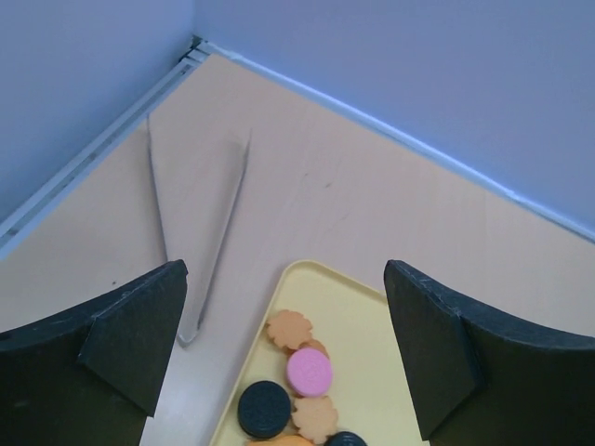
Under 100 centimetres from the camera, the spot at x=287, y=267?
yes
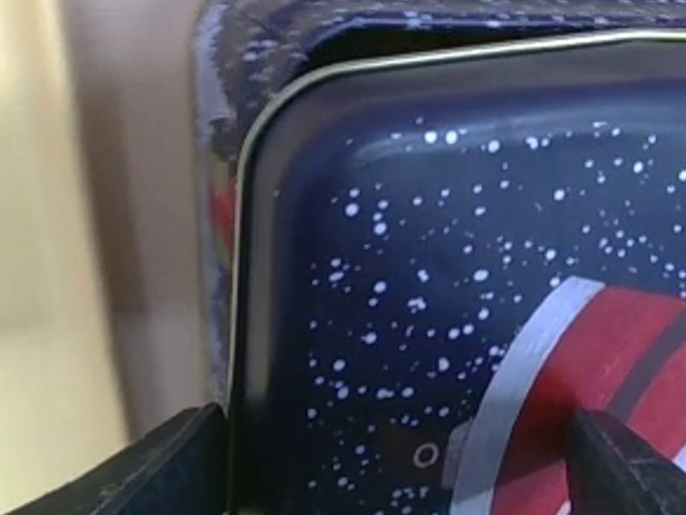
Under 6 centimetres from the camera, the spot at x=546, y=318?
no
